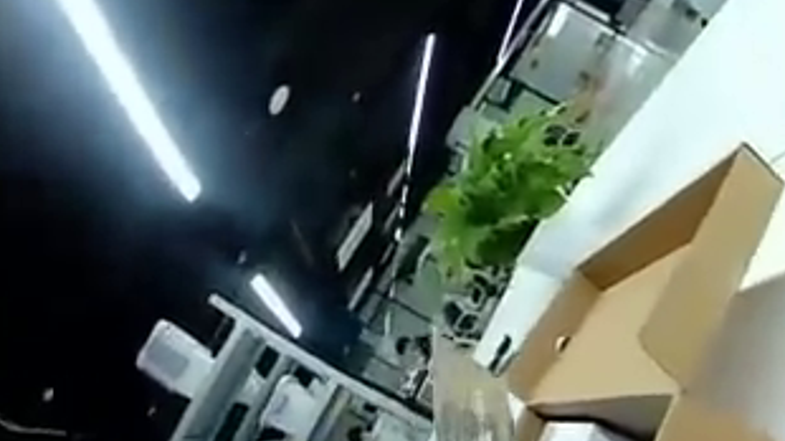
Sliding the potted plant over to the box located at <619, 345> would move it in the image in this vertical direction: down.
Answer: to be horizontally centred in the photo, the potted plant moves left.
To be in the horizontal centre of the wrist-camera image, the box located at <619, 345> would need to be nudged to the left.
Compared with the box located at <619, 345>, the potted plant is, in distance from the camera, farther.
